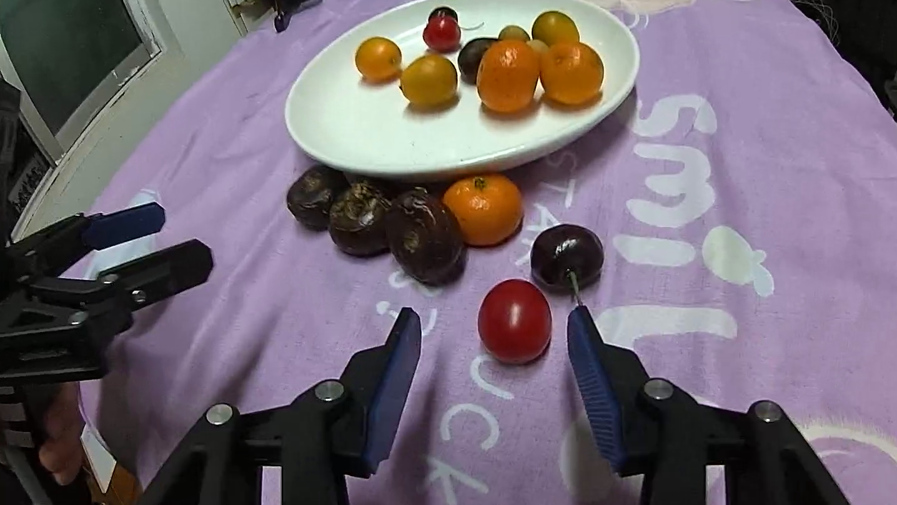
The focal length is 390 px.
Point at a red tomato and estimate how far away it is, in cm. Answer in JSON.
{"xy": [515, 320], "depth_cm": 13.7}
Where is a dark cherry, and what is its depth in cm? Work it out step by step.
Position in the image: (566, 256)
Edges: (530, 260), (603, 260)
Apparent size = 603 - 530 = 73 px
Real size ≈ 3.1 cm
Distance from the camera = focal length * real size / apparent size = 390 * 3.1 / 73 = 16.6 cm
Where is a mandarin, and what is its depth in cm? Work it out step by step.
Position in the image: (482, 210)
Edges: (470, 177), (506, 241)
Apparent size = sqrt((506 - 470)^2 + (241 - 177)^2) = 73 px
Real size ≈ 3.4 cm
Distance from the camera = focal length * real size / apparent size = 390 * 3.4 / 73 = 18.2 cm
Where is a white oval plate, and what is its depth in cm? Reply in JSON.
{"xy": [375, 142], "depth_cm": 24.1}
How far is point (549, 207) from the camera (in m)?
0.20
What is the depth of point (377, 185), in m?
0.19
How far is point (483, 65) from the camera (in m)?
0.22
